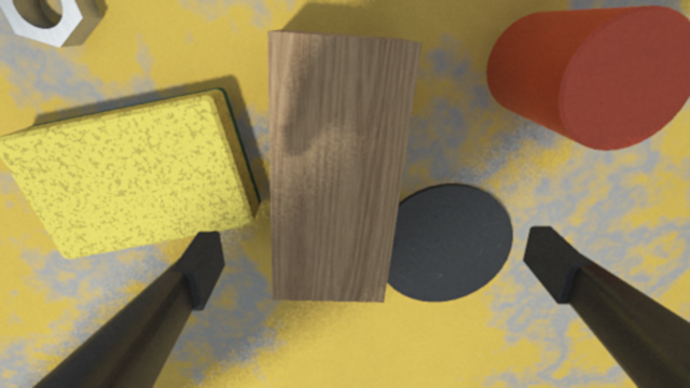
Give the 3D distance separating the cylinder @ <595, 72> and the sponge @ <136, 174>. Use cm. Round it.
21

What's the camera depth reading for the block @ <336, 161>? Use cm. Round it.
17

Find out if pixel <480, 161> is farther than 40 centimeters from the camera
no

